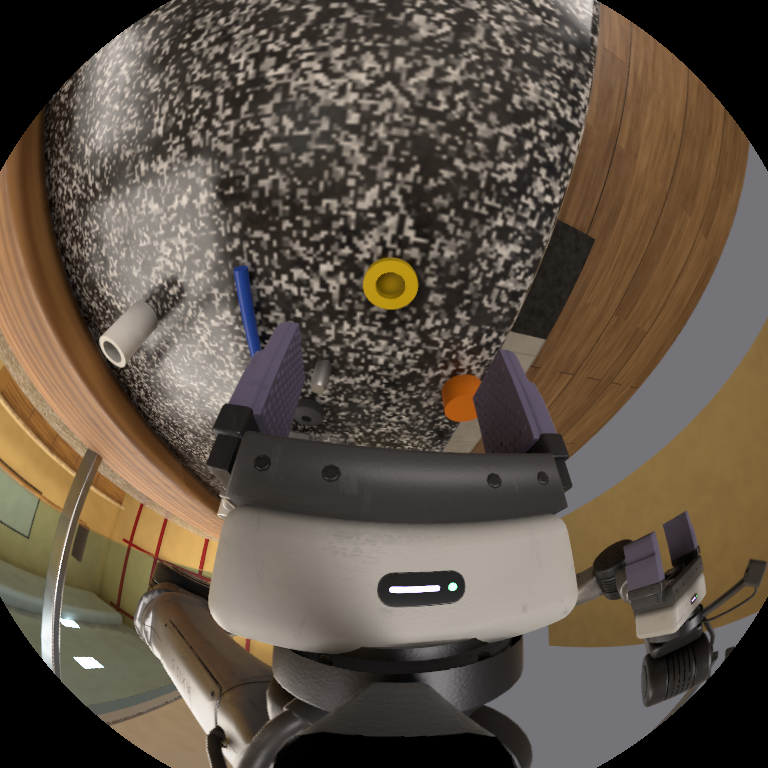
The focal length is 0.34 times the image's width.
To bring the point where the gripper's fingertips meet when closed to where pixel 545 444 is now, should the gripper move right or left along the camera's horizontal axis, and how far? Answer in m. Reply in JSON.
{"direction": "right", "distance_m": 0.052}

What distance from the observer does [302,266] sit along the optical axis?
178 millimetres

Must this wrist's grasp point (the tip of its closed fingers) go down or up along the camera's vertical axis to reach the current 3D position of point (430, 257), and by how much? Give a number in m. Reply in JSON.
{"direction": "up", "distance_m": 0.080}

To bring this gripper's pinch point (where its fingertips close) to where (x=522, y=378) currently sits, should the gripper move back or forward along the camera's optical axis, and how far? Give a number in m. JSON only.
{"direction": "back", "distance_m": 0.024}

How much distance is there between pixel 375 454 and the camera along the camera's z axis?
6.6 cm

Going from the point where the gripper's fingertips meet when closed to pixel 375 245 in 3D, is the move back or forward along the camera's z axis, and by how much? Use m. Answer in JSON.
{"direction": "forward", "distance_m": 0.036}

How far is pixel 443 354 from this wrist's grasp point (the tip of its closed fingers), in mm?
118

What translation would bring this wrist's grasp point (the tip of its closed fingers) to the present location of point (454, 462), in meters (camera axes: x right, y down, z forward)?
(0.012, 0.031, -0.064)

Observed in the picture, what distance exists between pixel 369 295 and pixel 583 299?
1.491 m

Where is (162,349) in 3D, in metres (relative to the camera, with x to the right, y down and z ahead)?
(-0.260, -0.040, 0.232)

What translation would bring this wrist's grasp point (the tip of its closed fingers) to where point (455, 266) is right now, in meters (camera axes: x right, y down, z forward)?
(0.046, -0.076, 0.045)

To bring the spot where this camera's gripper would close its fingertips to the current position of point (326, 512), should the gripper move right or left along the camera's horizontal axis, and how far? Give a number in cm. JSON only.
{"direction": "left", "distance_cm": 2.0}

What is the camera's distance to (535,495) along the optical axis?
0.203 ft

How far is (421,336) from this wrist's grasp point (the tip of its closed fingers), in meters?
0.101

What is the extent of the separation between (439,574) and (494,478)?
1.19 inches

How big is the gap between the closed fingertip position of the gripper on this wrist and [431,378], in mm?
135

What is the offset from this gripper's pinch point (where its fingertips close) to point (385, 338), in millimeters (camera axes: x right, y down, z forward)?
(-5, -29, 95)

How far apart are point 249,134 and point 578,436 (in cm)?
293.9

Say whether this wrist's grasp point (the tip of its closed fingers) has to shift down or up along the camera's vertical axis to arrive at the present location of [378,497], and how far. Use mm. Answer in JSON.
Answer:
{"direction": "down", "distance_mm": 37}

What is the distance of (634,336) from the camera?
1229 millimetres
